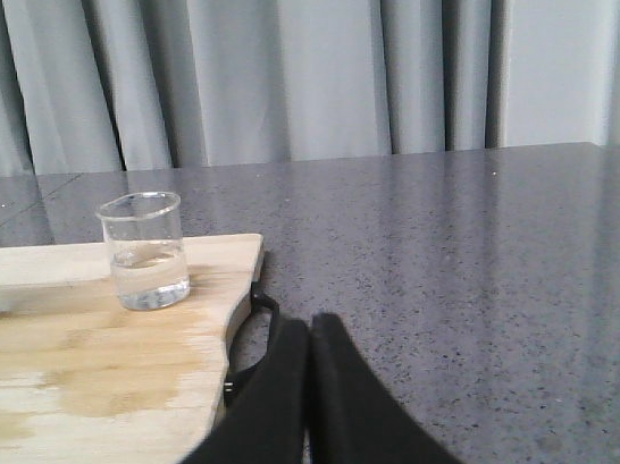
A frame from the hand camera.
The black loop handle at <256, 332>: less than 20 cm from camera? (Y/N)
N.
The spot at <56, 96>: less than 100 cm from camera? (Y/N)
Y.
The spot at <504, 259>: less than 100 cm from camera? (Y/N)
Y.
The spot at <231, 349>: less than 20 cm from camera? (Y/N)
N.
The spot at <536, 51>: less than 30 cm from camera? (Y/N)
N.
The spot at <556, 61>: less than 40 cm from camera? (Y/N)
N.
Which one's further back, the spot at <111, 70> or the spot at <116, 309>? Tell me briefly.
Looks like the spot at <111, 70>.
